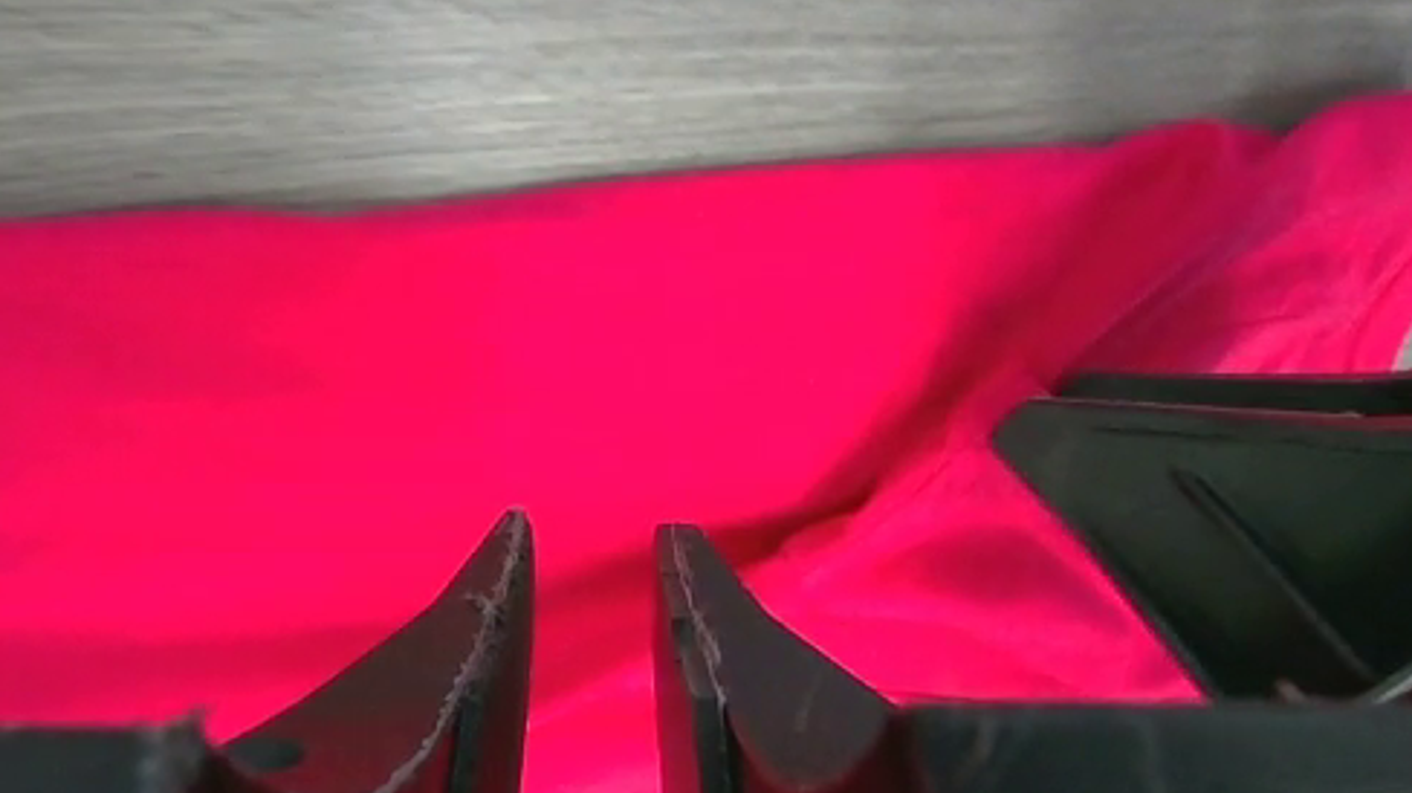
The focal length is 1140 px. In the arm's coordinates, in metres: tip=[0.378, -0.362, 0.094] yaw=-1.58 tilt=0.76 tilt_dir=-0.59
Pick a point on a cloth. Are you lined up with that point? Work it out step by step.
Cloth: at (73, 470)
Going straight down, the gripper lands at: (426, 406)
Error right in the picture ≈ -0.060 m
Error up in the picture ≈ -0.004 m
Picture right, in the arm's axes = (cos(yaw), sin(yaw)) = (cos(-1.58), sin(-1.58)) = (-0.009, -1.000)
Picture up, in the arm's axes = (-sin(yaw), cos(yaw)) = (1.000, -0.009)
Move = error right × picture right + error up × picture up = -0.060 × (-0.009, -1.000) + (-0.004) × (1.000, -0.009) = (-0.003, 0.060) m
Target = tip + move = (0.378, -0.362) + (-0.003, 0.060) = (0.375, -0.302) m
Distance to move = √((-0.003)² + 0.060²) = 0.060 m
Lined up (within 0.02 m)? 0.060 ≥ 0.02, so no
